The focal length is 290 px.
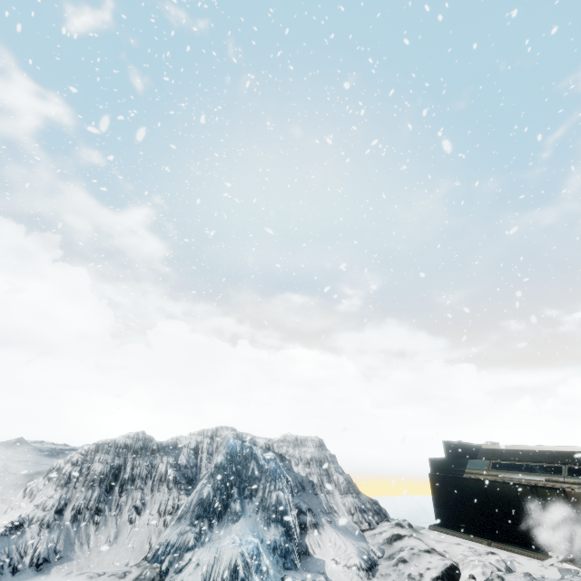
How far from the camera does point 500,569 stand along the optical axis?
11.8 m

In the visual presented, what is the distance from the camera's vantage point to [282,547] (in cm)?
1341

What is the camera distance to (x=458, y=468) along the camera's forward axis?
18.3 metres

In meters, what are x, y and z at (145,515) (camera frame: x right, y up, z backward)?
(-7.52, -11.67, -15.09)

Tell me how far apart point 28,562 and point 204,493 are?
695 cm

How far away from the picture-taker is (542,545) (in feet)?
44.9

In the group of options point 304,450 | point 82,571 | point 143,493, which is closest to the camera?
point 82,571

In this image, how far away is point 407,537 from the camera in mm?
15086

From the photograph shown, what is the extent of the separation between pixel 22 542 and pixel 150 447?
672cm

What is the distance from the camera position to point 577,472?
715 inches

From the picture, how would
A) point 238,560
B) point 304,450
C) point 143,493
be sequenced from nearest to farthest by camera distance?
point 238,560
point 143,493
point 304,450

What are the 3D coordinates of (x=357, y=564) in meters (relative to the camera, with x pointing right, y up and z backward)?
(2.95, -12.09, -12.84)

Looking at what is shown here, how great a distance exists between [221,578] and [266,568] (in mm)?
2280

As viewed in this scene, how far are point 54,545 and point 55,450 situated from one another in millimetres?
54552

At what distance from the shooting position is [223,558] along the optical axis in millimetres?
10875

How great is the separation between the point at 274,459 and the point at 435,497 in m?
10.5

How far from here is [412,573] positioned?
1218cm

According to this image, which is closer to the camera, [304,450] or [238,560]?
[238,560]

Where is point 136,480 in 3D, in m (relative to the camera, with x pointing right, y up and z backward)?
(-8.68, -10.73, -16.39)

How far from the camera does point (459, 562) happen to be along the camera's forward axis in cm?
1270

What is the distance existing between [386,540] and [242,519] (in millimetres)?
7717

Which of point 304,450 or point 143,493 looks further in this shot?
point 304,450
